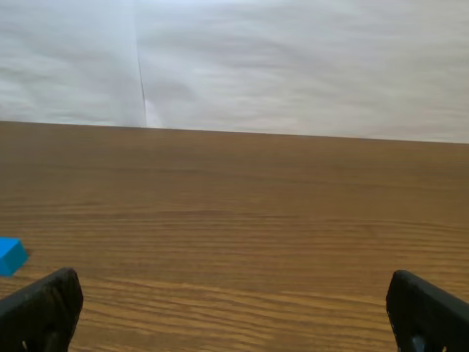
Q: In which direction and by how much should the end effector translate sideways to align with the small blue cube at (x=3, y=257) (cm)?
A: Close to 22.6 cm left.
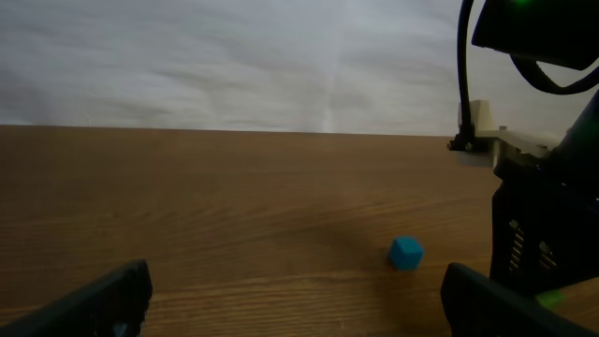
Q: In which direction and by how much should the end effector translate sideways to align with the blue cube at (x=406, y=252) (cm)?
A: Close to 11.7 cm right.
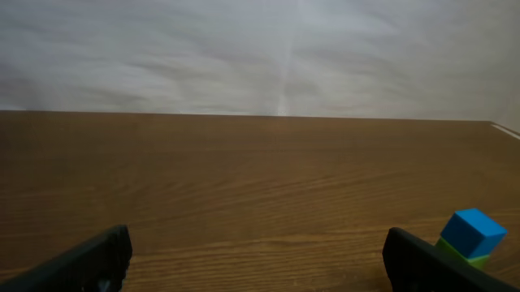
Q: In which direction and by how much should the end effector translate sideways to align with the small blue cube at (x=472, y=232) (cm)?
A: Close to 20.9 cm right.
